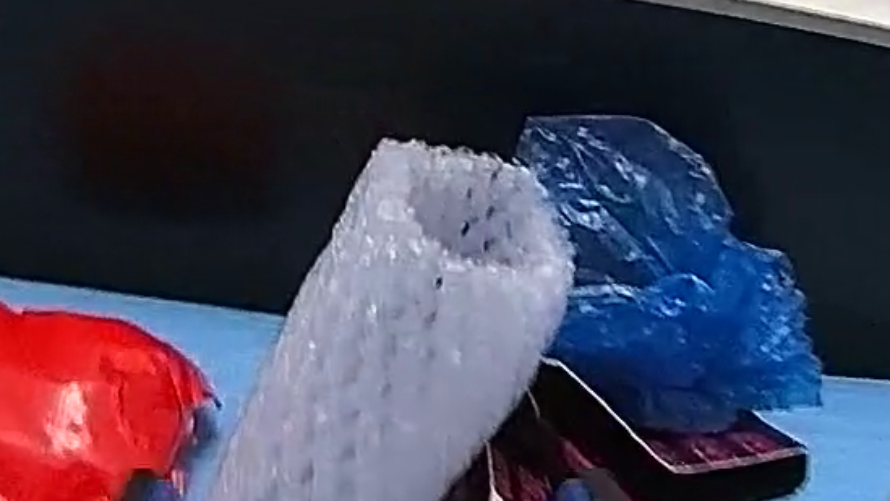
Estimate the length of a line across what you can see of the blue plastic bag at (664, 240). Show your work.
Physical span ≈ 6.4 cm
Endpoints: (644, 120), (697, 433)
Span in pixels = √((697 - 644)² + (433 - 120)²) = 317 px
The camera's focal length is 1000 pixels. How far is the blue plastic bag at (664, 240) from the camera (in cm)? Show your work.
Depth = focal length × physical span / span in pixels = 1000 × 6.4 / 317 = 20.2 cm
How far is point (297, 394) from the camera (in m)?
0.154
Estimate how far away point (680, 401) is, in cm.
19.2
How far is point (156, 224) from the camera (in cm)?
24.3
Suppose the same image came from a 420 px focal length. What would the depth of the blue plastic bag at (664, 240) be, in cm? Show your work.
Depth = focal length × physical span / span in pixels = 420 × 6.4 / 317 = 8.5 cm
